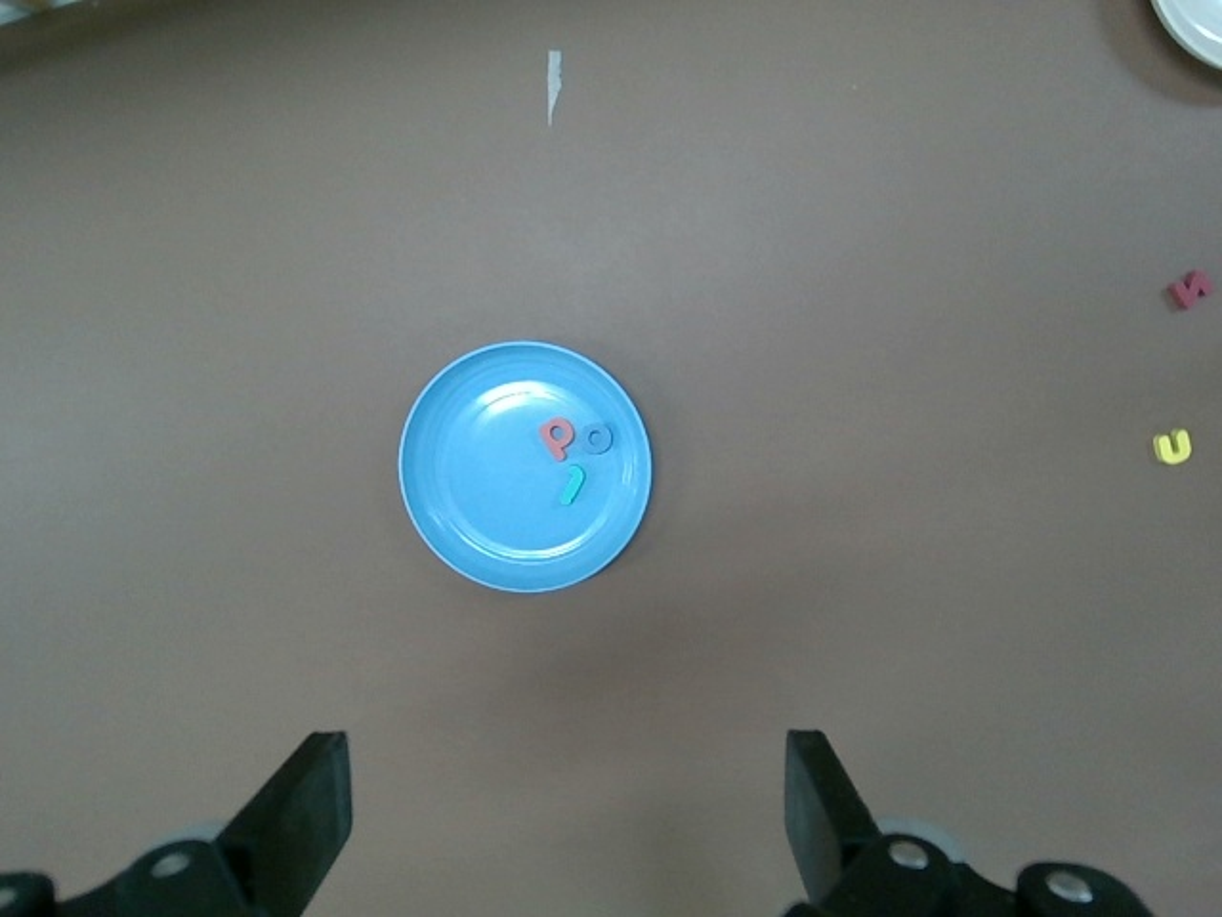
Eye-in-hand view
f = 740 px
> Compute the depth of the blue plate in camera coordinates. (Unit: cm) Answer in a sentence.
Measured from the camera, the blue plate is 59.7 centimeters away.
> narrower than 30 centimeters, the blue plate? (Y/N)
Y
